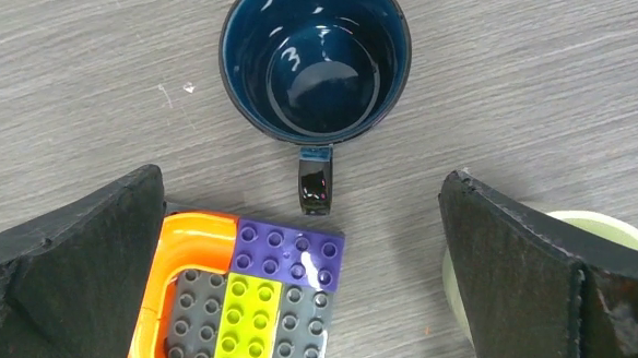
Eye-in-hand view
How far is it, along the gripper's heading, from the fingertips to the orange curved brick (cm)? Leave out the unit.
4.6

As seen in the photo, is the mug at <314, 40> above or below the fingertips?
above

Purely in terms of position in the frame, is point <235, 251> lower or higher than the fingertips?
lower

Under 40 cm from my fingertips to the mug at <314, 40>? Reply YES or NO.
YES

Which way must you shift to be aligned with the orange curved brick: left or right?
left

